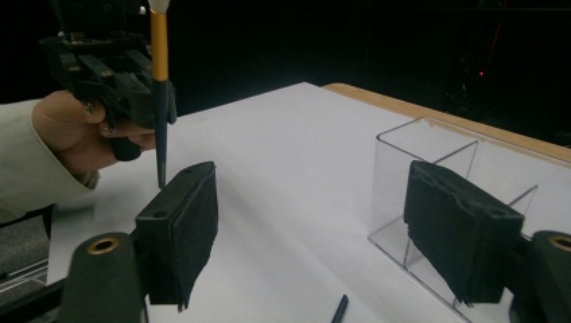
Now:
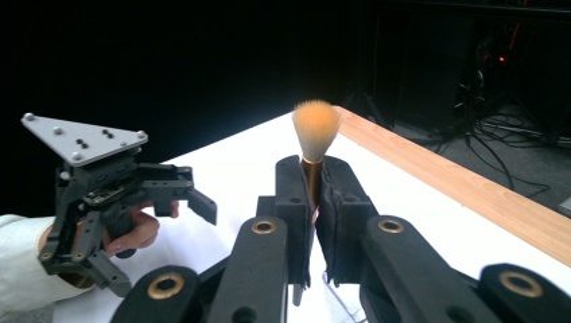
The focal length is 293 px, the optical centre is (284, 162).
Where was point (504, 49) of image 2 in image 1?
[484, 63]
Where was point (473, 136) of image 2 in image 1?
hidden
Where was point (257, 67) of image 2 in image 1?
[255, 62]
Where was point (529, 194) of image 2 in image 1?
hidden
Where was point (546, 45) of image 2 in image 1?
[521, 59]
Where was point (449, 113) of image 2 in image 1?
hidden
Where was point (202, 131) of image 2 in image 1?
hidden
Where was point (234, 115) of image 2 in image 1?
hidden
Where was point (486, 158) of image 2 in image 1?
hidden
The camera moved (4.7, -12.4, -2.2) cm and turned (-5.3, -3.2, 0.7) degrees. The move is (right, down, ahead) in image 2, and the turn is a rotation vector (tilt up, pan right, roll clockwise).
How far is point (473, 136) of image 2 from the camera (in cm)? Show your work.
Same point in image 1: hidden, so can't triangulate
Depth by eye ≈ 163.8 cm
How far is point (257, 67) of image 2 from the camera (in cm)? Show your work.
Same point in image 1: (255, 62)
Lens distortion: small
Without the rotation = (255, 62) rotated by (5.3, 3.2, -0.7) degrees = (269, 31)
Parallax in y = 31 − 67 = -36 px
Pixels from centre = 31 − 162 = -131 px
Depth = (focal length × move down − pixels from centre × move ahead) ÷ parallax = (293 × (-12.4) − (-131) × (-2.2)) ÷ (-36) = (-3633.2 − 288.2) ÷ (-36) = -3921.4 ÷ (-36) = 108.9 cm
